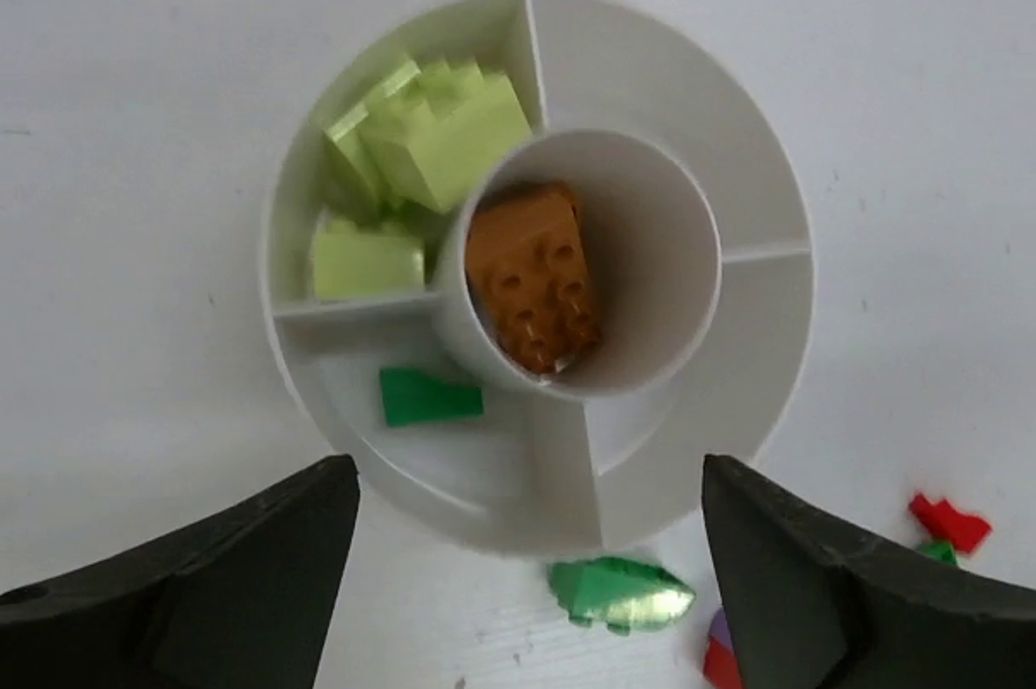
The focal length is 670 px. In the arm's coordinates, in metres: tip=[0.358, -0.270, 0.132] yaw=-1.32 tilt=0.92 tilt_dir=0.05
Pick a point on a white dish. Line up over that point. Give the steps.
White dish: at (577, 471)
Spot straight below the gripper: (464, 441)
Error right in the picture ≈ 0.022 m
Error up in the picture ≈ -0.004 m
Picture right, in the arm's axes = (cos(yaw), sin(yaw)) = (cos(-1.32), sin(-1.32)) = (0.248, -0.969)
Picture up, in the arm's axes = (-sin(yaw), cos(yaw)) = (0.969, 0.248)
Move = error right × picture right + error up × picture up = 0.022 × (0.248, -0.969) + (-0.004) × (0.969, 0.248) = (0.002, -0.022) m
New position = tip + move = (0.358, -0.270) + (0.002, -0.022) = (0.360, -0.292) m
Length of the move = √(0.002² + (-0.022)²) = 0.022 m
Already lined up (within 0.02 m)? 0.022 ≥ 0.02, so no
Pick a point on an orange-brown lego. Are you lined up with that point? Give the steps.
Orange-brown lego: at (524, 251)
Spot straight below the gripper: (464, 441)
Error right in the picture ≈ 0.005 m
Error up in the picture ≈ 0.053 m
Picture right, in the arm's axes = (cos(yaw), sin(yaw)) = (cos(-1.32), sin(-1.32)) = (0.248, -0.969)
Picture up, in the arm's axes = (-sin(yaw), cos(yaw)) = (0.969, 0.248)
Move = error right × picture right + error up × picture up = 0.005 × (0.248, -0.969) + 0.053 × (0.969, 0.248) = (0.053, 0.008) m
New position = tip + move = (0.358, -0.270) + (0.053, 0.008) = (0.411, -0.262) m
Length of the move = √(0.053² + 0.008²) = 0.054 m
Lined up (within 0.02 m)? 0.054 ≥ 0.02, so no
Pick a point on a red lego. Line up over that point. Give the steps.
Red lego: at (949, 524)
Spot straight below the gripper: (464, 441)
Error right in the picture ≈ 0.222 m
Error up in the picture ≈ -0.043 m
Picture right, in the arm's axes = (cos(yaw), sin(yaw)) = (cos(-1.32), sin(-1.32)) = (0.248, -0.969)
Picture up, in the arm's axes = (-sin(yaw), cos(yaw)) = (0.969, 0.248)
Move = error right × picture right + error up × picture up = 0.222 × (0.248, -0.969) + (-0.043) × (0.969, 0.248) = (0.013, -0.226) m
New position = tip + move = (0.358, -0.270) + (0.013, -0.226) = (0.371, -0.496) m
Length of the move = √(0.013² + (-0.226)²) = 0.226 m
Already lined up (within 0.02 m)? 0.226 ≥ 0.02, so no
